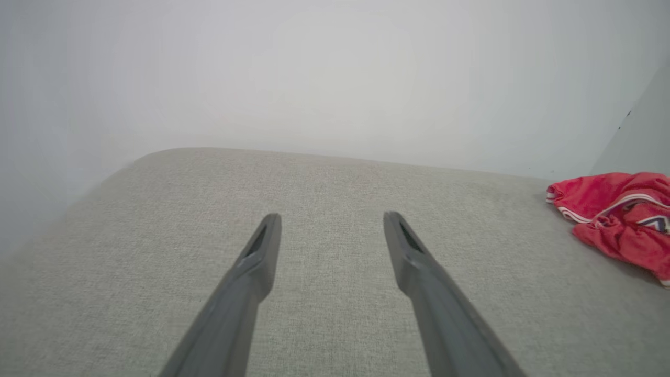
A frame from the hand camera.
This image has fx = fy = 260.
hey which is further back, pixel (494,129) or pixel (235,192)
Pixel (494,129) is deeper.
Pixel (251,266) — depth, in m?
Approximately 0.078 metres.
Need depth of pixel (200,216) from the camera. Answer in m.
It's about 0.291 metres away.
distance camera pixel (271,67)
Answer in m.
About 0.538 metres from the camera.
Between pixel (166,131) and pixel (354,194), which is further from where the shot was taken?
Pixel (166,131) lies farther out.
